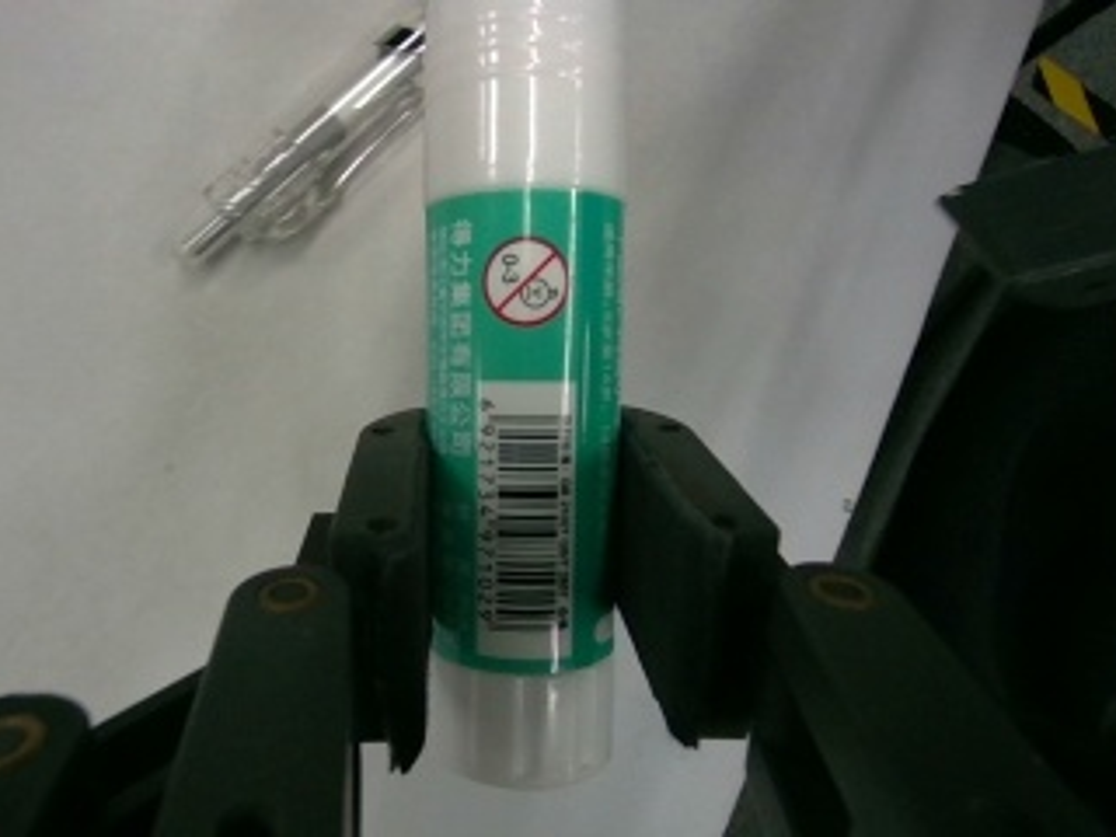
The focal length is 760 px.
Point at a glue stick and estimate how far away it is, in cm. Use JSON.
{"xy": [521, 54], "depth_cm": 7.2}
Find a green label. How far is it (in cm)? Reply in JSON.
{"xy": [521, 242], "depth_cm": 7.3}
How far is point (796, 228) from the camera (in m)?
0.173
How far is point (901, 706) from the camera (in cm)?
5.0
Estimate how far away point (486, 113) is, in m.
0.074
